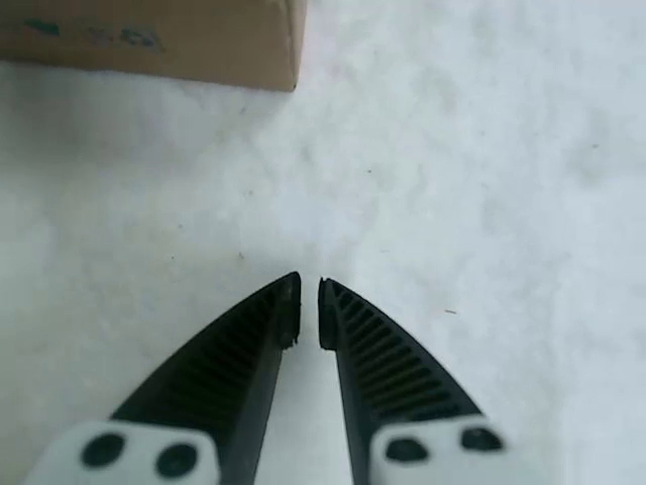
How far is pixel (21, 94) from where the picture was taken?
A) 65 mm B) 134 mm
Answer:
B
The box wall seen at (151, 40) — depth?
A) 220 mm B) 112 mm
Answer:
B
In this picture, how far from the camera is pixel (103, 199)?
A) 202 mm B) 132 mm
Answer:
B
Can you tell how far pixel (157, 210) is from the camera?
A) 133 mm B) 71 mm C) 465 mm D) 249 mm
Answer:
A
